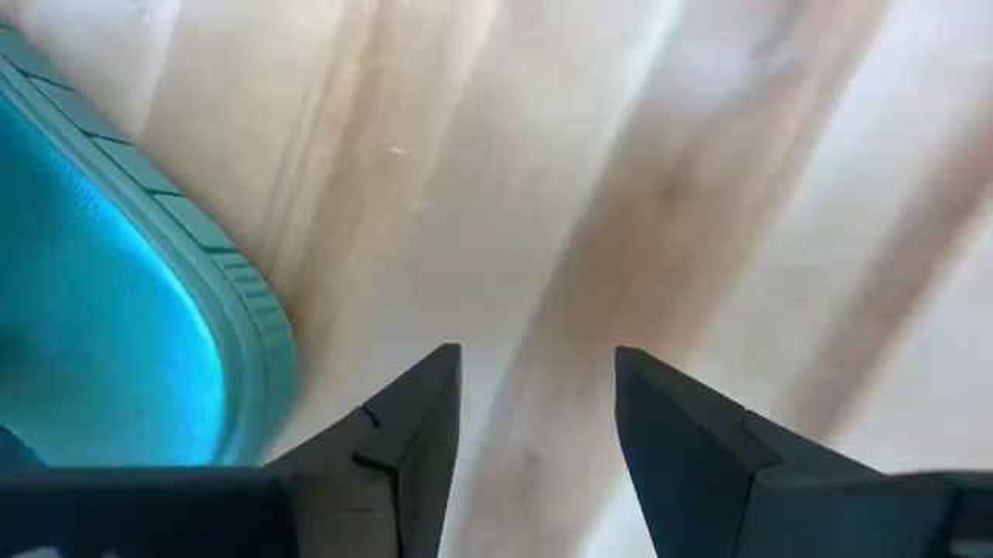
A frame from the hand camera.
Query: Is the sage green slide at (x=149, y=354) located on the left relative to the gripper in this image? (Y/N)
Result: Y
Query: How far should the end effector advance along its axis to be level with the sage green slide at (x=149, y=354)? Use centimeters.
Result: Close to 2.8 cm.
